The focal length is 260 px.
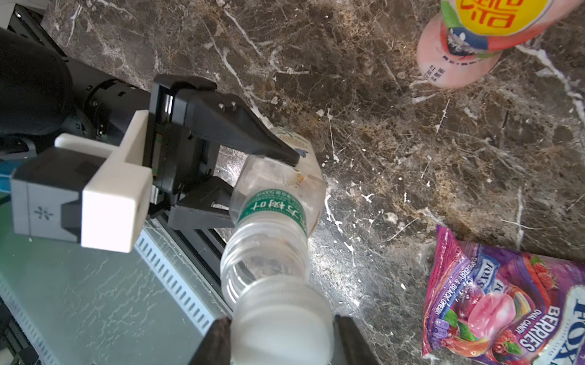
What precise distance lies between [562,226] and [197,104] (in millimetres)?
353

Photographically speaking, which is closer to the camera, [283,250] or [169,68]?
[283,250]

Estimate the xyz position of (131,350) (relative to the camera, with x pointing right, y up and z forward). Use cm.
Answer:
(-28.9, -28.0, 44.4)

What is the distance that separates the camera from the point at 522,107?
0.267 m

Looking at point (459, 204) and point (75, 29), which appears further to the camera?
point (75, 29)

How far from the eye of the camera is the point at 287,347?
8.9 cm

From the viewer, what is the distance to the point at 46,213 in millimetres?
103

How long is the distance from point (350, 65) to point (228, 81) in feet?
0.536

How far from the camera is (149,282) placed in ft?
1.376

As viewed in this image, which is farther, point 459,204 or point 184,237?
point 184,237

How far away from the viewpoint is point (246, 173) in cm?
17.7

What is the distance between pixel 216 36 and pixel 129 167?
0.973ft

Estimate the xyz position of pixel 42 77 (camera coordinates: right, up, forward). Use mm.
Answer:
(-151, 59, 150)

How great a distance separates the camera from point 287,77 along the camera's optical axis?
1.087ft

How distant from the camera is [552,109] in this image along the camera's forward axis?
26.0cm

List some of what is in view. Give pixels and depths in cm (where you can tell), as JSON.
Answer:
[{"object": "white bottle cap", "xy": [283, 339], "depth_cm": 8.8}, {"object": "neck threads", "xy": [262, 268]}]

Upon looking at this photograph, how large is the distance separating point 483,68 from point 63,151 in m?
0.303

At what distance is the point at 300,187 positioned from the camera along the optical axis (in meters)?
0.173
